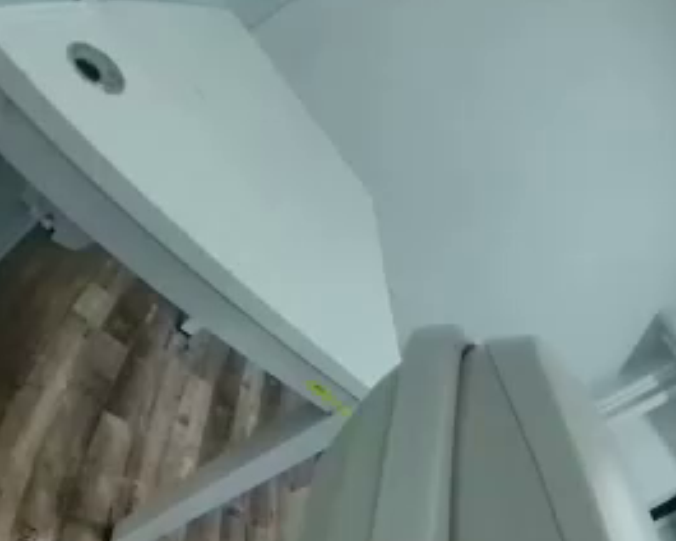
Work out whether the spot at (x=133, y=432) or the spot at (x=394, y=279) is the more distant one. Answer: It's the spot at (x=394, y=279).
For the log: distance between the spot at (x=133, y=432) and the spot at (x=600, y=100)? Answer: ~2.11 metres
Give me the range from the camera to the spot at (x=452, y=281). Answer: Estimated at 2.00 metres.
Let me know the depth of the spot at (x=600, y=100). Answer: Approximately 1.46 metres.
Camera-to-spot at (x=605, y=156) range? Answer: The depth is 1.59 metres.
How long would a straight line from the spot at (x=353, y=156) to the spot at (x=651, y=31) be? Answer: Estimated: 1.41 metres.
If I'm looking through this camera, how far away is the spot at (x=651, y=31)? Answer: The spot at (x=651, y=31) sits about 1.27 metres away.
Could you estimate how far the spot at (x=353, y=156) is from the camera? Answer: Roughly 1.67 metres.
